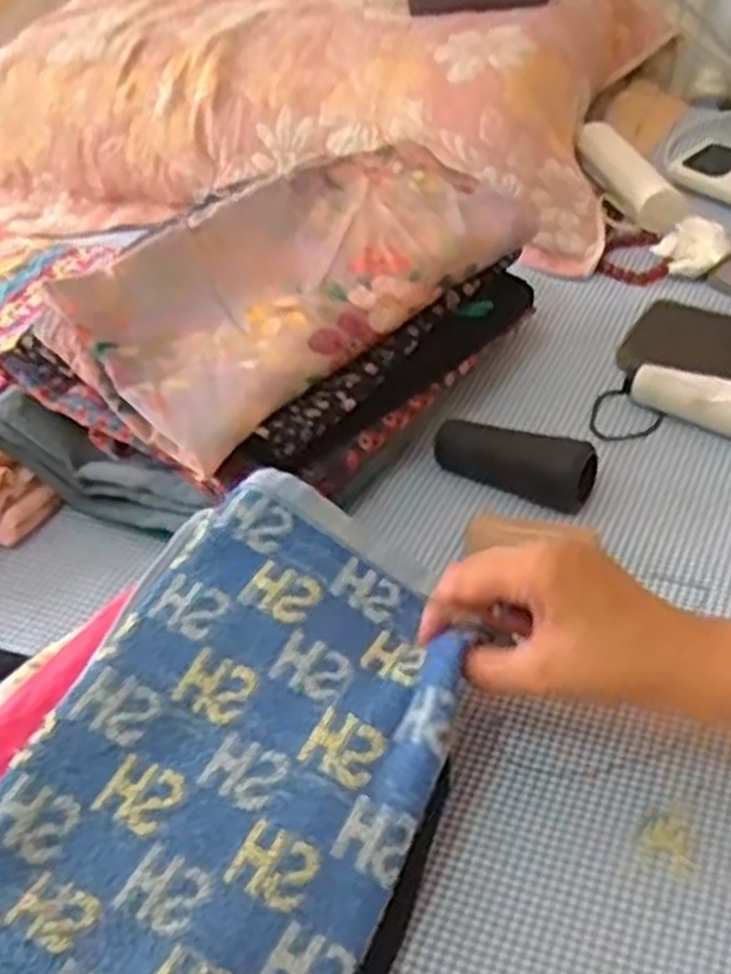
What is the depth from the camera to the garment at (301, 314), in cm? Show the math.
Opposite edges: (105, 402), (436, 158)
True size parallel to the image plane: about 26.7 cm
Size in the image = sqrt((436 - 105)^2 + (402 - 158)^2) = 411 px
Focal length: about 890 px
Distance from the camera = focal length * true size / size in the image = 890 * 26.7 / 411 = 57.8 cm
